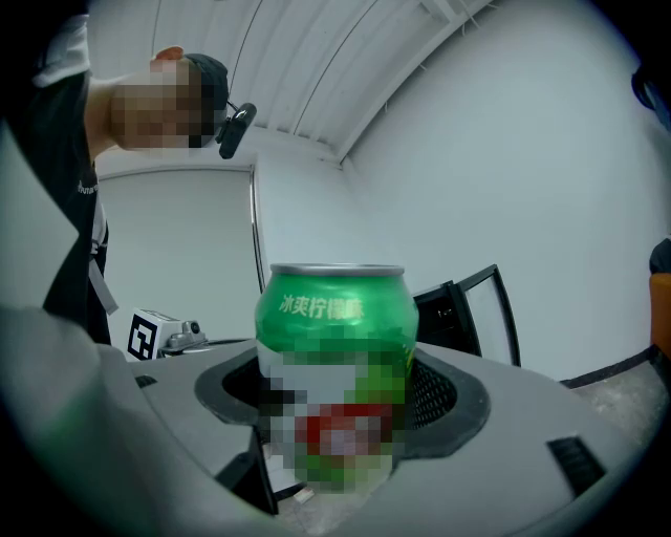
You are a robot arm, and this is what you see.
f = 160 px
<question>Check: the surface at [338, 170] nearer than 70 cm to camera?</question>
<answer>No.</answer>
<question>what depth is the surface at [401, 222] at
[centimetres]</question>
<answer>Close to 130.7 cm.</answer>
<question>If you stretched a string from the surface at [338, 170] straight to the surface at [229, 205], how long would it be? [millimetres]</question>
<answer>About 1282 mm, straight-line.</answer>
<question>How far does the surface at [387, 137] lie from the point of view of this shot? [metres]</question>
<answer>About 1.223 m from the camera.</answer>
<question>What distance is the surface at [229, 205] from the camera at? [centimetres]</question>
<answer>Roughly 116.5 cm from the viewpoint.</answer>
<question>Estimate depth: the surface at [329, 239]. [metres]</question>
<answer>It's about 1.265 m away.</answer>
